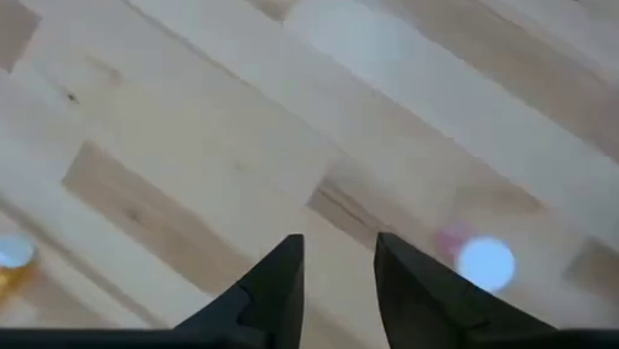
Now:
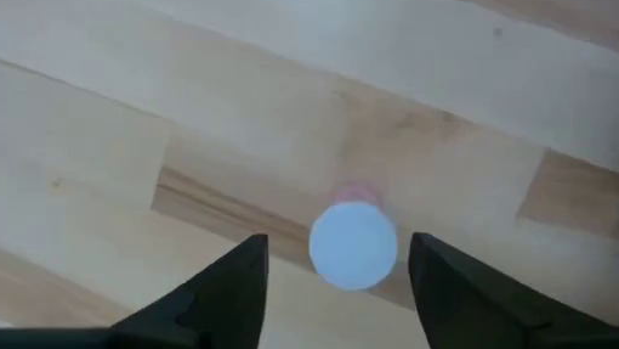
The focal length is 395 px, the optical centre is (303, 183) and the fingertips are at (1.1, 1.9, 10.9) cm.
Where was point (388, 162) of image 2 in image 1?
[485, 218]
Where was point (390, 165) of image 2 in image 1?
[485, 221]
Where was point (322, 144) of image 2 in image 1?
[443, 193]
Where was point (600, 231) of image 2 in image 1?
[614, 301]
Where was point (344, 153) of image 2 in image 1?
[456, 204]
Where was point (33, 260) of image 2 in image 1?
[201, 220]
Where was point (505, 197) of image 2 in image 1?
[556, 262]
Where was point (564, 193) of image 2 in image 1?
[598, 271]
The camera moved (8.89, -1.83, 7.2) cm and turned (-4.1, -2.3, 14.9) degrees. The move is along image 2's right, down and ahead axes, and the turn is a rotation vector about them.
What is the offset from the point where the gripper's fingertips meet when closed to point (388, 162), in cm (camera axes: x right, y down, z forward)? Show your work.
Match in image 1: (485, 218)
Lens distortion: small
Corrected for the turn = (485, 218) rotated by (4.1, 2.3, -14.9) degrees = (504, 139)
Disparity in x = 504 - 388 = 116 px
Pixels from centre = 504 - 303 = 201 px
Depth = (focal length * move right - pixels from centre * move ahead) / disparity = (395 * 8.89 - 201 * 7.2) / 116 = (3511.55 - 1447.2) / 116 = 2064.35 / 116 = 17.8 cm
Right of the camera = (x - centre x) * depth / focal length = (388 - 303) * 17.8 / 395 = 3.8 cm
Down from the camera = (y - centre y) * depth / focal length = (162 - 183) * 17.8 / 395 = -0.9 cm
From the fingertips = (right, down, depth) - fingertips = (3.8, -0.9, 17.8) - (1.1, 1.9, 10.9) = (2.7, -2.8, 6.9) cm
If I closed now, would that point be between the fingertips? no
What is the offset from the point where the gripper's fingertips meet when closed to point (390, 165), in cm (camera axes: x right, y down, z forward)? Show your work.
Match in image 1: (485, 221)
Lens distortion: small
Corrected for the turn = (485, 221) rotated by (4.1, 2.3, -14.9) degrees = (505, 142)
Disparity in x = 505 - 390 = 115 px
Pixels from centre = 505 - 303 = 202 px
Depth = (focal length * move right - pixels from centre * move ahead) / disparity = (395 * 8.89 - 202 * 7.2) / 115 = (3511.55 - 1454.4) / 115 = 2057.15 / 115 = 17.9 cm
Right of the camera = (x - centre x) * depth / focal length = (390 - 303) * 17.9 / 395 = 3.9 cm
Down from the camera = (y - centre y) * depth / focal length = (165 - 183) * 17.9 / 395 = -0.8 cm
From the fingertips = (right, down, depth) - fingertips = (3.9, -0.8, 17.9) - (1.1, 1.9, 10.9) = (2.8, -2.7, 7.0) cm
If I closed now, would that point be between the fingertips? no
